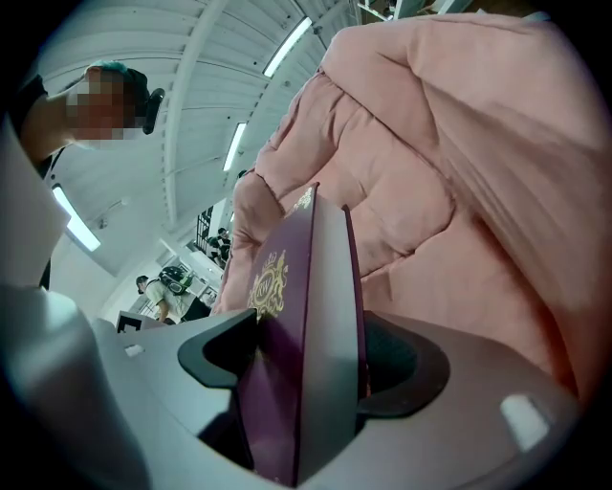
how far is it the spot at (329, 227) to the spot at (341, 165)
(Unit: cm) Roughly 26.4 centimetres in a straight line.
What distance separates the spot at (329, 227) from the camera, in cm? Looks like 9.0 centimetres.
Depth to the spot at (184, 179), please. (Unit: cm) 229.3 centimetres from the camera.
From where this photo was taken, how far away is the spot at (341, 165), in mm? The spot at (341, 165) sits about 292 millimetres away.
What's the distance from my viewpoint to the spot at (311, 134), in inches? Somewhere near 11.8 inches.
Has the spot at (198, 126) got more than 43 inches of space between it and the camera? yep
